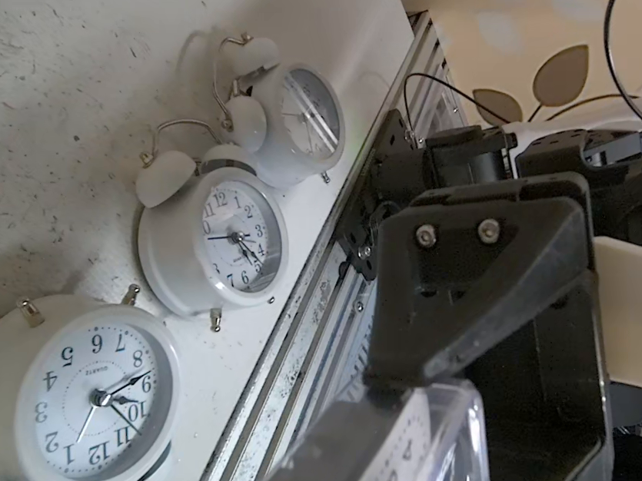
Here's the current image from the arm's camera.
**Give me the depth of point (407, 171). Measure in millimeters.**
493 mm.

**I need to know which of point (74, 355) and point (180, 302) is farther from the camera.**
The more distant is point (180, 302).

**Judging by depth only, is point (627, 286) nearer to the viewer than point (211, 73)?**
yes

